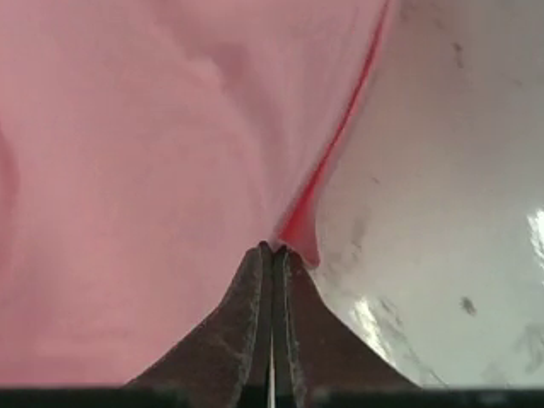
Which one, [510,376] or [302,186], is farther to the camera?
[302,186]

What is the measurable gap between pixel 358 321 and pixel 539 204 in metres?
0.098

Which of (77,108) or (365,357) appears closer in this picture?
(365,357)

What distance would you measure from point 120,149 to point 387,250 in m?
0.166

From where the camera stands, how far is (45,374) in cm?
39.9

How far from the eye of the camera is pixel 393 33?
259mm

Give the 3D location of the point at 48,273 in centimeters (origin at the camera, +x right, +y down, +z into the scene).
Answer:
(-13.3, 4.1, 40.2)

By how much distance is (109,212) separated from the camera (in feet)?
1.223

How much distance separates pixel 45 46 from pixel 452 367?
11.73 inches

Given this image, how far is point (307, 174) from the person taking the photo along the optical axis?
287 mm

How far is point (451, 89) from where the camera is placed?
0.811 feet

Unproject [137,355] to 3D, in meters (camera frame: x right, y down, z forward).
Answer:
(-0.071, 0.080, 0.359)

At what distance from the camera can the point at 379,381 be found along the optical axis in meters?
0.078

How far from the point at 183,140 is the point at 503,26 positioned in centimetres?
16.9

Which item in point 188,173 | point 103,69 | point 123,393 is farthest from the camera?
point 103,69

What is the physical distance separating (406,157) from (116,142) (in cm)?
17.4

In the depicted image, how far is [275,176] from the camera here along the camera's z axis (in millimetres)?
298

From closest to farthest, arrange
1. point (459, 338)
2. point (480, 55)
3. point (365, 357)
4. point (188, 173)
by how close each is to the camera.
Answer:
1. point (365, 357)
2. point (480, 55)
3. point (459, 338)
4. point (188, 173)

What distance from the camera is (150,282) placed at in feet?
1.164

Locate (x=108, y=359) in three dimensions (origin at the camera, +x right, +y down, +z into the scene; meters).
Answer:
(-0.090, 0.085, 0.372)

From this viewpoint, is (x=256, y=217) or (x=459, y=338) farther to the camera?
(x=256, y=217)

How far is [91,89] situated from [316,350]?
1.053 ft

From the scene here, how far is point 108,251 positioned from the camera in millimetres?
374
